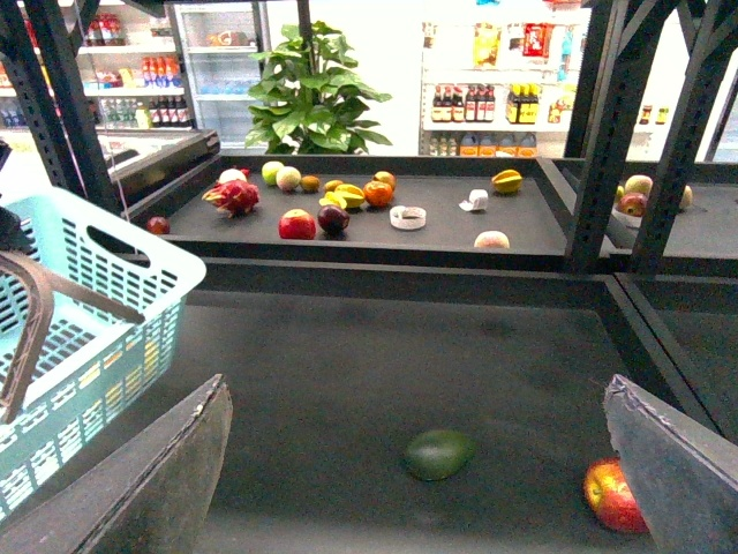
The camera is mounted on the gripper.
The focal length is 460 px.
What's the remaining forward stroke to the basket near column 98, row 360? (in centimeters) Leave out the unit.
26.7
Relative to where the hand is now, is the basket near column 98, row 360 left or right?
left
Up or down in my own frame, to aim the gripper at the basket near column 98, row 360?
down
